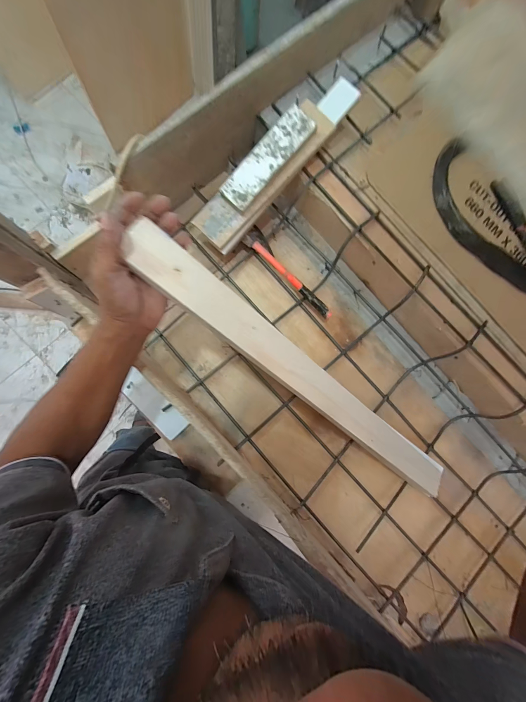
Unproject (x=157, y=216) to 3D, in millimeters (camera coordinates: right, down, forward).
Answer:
(-117, -148, 301)

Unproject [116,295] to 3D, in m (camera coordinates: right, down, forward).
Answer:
(-0.147, -0.055, 0.274)

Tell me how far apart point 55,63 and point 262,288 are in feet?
5.954

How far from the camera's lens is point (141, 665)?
5.29 inches

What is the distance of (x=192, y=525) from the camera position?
27.3 centimetres

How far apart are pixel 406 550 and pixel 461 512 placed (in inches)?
6.11

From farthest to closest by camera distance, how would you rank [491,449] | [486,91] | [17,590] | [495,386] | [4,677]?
[491,449], [495,386], [486,91], [17,590], [4,677]

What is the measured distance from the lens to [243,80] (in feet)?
1.584

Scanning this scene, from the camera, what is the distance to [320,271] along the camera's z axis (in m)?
0.650

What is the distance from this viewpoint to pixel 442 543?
0.598 meters

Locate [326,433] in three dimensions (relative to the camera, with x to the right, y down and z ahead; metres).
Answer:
(0.141, 0.184, 0.604)

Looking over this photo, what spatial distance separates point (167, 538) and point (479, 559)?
0.729 meters

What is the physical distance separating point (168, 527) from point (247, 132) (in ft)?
2.347

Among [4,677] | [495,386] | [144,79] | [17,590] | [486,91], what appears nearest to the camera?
[4,677]

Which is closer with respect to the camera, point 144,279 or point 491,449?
point 144,279

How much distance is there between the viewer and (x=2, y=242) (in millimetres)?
319

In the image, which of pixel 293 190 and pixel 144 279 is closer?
pixel 144 279

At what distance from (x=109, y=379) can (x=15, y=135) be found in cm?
175.9

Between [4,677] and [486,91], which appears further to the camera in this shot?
[486,91]

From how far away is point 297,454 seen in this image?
23.25 inches

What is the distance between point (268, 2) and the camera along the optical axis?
4.749 ft

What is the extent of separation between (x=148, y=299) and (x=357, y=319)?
48.2 cm

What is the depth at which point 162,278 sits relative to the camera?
0.296 metres
